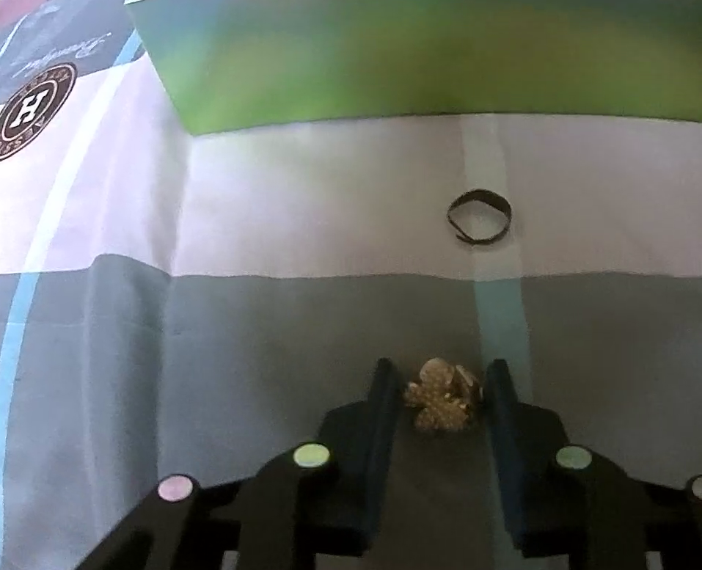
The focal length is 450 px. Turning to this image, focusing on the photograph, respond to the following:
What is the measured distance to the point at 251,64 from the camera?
14.5 centimetres

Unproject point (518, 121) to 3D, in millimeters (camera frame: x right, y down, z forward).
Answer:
(64, -65, 161)

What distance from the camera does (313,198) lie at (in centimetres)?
15.8

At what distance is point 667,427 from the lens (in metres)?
0.107

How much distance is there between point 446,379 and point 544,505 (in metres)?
0.055

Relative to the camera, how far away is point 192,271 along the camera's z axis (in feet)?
0.500

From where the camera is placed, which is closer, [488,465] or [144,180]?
[488,465]

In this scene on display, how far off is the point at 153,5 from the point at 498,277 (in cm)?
14.6

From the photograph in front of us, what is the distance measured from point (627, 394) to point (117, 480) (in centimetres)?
16.3

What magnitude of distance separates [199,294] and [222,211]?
0.033m

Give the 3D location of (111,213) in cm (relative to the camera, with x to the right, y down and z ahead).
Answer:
(-9.8, -2.6, 16.3)

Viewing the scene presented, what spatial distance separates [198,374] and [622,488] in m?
0.121

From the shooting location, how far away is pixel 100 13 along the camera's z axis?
0.848 ft

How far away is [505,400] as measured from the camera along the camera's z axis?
9.6cm

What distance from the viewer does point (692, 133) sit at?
0.148m

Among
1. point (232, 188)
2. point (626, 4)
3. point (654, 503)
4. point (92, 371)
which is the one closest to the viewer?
point (654, 503)

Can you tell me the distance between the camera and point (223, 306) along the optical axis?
0.146 meters

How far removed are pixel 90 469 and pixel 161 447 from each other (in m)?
0.032

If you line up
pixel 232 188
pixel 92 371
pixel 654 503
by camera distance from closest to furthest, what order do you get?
pixel 654 503, pixel 92 371, pixel 232 188

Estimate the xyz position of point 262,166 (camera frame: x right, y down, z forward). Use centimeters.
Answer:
(-3.5, -4.4, 16.7)

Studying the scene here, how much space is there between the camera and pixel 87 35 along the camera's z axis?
246 millimetres

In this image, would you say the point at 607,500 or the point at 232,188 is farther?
the point at 232,188

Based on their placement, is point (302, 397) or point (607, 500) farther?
point (302, 397)
